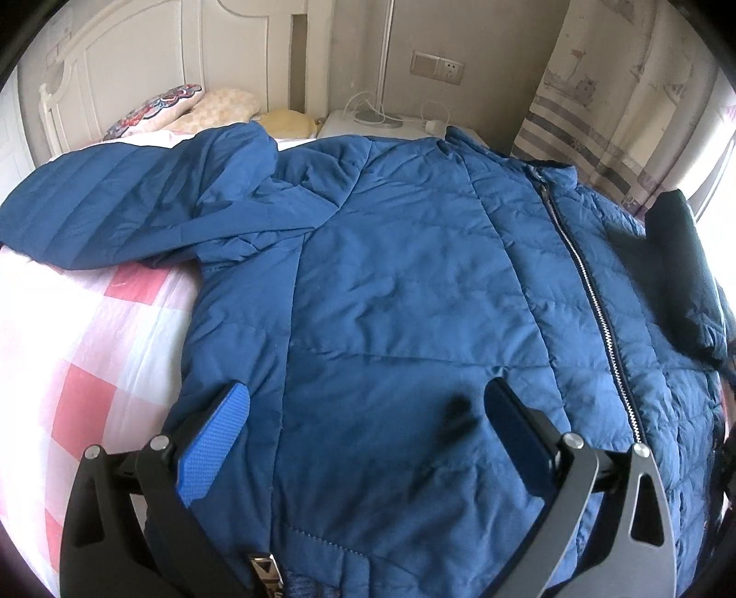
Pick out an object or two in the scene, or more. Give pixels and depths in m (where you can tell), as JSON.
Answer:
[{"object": "blue puffer jacket", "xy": [414, 299], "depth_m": 0.138}, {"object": "white nightstand", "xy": [377, 129], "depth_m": 0.679}, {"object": "pink-and-white checked cover", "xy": [92, 345]}, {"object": "white headboard", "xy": [138, 69]}, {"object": "curtain", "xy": [621, 92]}]

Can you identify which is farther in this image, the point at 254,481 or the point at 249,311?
the point at 249,311

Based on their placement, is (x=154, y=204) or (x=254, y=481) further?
(x=154, y=204)

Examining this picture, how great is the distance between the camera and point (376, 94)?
2.391 ft

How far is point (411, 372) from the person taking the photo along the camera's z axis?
116mm

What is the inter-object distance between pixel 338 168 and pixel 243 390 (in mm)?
169

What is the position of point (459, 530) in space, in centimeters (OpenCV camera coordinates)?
(3.4, 8.3, 7.5)

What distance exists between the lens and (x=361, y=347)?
0.121 m

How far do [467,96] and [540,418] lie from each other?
40.24 inches

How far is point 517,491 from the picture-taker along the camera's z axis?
0.084m

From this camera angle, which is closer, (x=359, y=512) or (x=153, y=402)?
(x=359, y=512)

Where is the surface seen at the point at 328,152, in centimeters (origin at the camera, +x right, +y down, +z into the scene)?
(-3.2, -12.6, 21.2)

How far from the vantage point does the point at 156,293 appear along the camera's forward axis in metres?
0.137

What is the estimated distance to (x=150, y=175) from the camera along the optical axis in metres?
0.163

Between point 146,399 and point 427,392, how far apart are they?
0.133 m

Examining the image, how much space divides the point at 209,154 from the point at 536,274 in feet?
0.759

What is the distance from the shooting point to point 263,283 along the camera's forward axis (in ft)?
0.441

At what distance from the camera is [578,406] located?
0.346 feet
